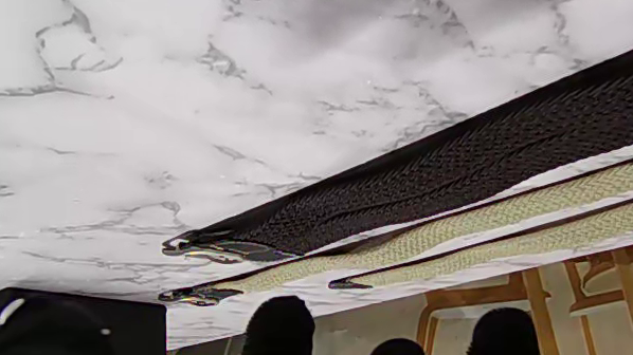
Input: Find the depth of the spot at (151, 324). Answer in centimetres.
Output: 52.6
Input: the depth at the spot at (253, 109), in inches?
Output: 8.4
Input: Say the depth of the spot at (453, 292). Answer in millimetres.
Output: 692
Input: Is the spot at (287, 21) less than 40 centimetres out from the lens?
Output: Yes.
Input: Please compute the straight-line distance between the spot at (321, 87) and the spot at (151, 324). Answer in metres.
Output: 0.395
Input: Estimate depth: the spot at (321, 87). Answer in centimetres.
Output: 20.2
